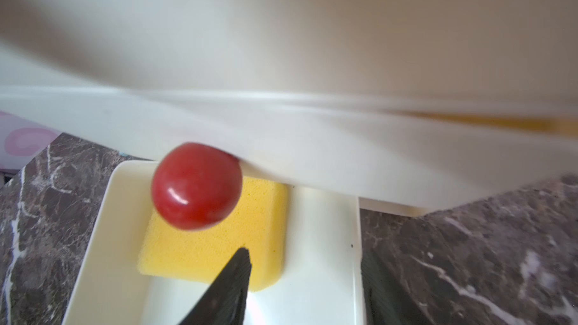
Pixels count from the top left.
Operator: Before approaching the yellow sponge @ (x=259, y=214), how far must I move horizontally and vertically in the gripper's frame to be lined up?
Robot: Shift 1.3 inches left and 1.0 inches down.
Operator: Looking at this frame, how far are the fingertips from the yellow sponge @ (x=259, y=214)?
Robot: Estimated at 2.6 inches.
